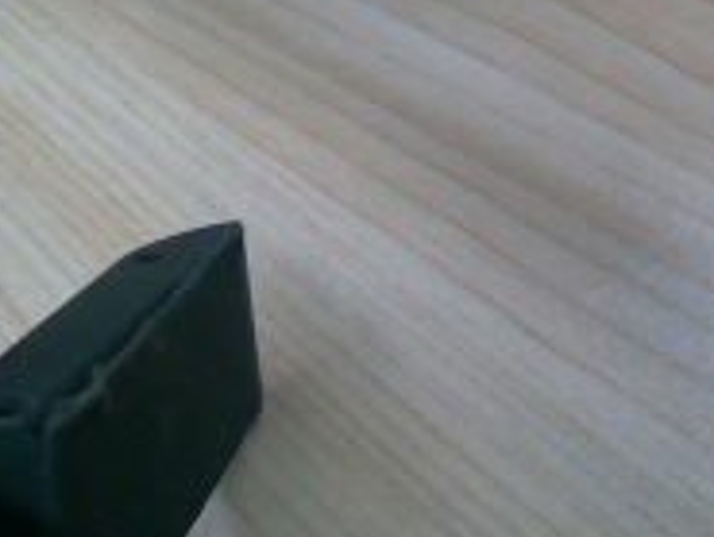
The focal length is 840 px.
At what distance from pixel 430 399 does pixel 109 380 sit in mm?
68

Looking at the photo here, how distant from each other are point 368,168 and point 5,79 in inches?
2.97

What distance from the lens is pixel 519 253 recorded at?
0.462 feet

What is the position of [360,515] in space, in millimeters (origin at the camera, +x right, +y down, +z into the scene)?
(1, 36, 130)

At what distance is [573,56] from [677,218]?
3.9 cm

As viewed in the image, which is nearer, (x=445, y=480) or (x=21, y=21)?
(x=445, y=480)

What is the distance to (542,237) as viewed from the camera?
0.462 feet

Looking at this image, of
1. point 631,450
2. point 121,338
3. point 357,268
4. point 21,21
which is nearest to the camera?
point 121,338

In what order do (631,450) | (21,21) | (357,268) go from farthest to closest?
(21,21) > (357,268) > (631,450)

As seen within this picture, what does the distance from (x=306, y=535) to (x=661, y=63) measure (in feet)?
0.335

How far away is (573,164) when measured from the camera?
0.476ft

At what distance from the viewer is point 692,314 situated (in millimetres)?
130

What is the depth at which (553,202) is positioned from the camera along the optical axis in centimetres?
14.3

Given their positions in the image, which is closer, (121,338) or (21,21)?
(121,338)

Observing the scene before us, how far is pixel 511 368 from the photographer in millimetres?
133

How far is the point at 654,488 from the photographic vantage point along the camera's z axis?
122 mm

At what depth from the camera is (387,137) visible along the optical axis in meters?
0.155

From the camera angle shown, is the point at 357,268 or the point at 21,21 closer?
the point at 357,268

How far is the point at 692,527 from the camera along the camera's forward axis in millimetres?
118

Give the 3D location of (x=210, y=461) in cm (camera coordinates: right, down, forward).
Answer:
(-1.4, 2.0, 9.4)

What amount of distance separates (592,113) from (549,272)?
3.3 cm

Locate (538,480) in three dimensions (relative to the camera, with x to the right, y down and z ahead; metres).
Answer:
(0.027, 0.032, 0.126)

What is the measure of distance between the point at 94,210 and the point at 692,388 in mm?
108
